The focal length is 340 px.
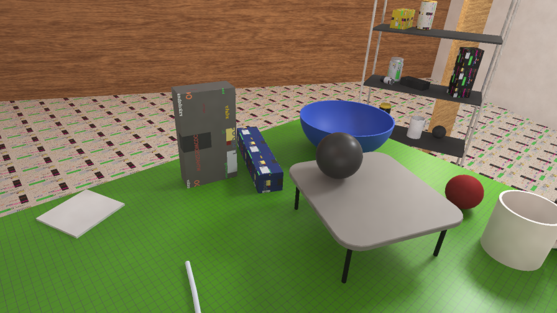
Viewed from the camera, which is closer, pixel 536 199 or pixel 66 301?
pixel 66 301

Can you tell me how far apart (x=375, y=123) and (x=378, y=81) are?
1043 millimetres

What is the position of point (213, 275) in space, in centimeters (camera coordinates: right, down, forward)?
(-8.1, 14.9, 42.3)

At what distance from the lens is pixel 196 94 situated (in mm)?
515

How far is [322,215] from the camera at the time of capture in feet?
1.369

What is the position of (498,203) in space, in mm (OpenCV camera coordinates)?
(298, 64, 459)

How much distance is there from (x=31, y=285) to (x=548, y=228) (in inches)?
24.64

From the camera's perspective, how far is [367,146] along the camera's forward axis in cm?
64.2

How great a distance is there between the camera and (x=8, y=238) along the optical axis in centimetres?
46.4

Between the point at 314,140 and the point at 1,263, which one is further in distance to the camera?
the point at 314,140

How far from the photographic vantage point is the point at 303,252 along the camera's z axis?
1.520ft

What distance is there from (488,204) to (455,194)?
86 millimetres

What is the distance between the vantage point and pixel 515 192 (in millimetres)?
478

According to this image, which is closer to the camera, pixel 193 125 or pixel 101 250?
pixel 101 250

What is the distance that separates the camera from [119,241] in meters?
0.468

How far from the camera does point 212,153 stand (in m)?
0.577

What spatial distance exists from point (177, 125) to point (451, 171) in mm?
528
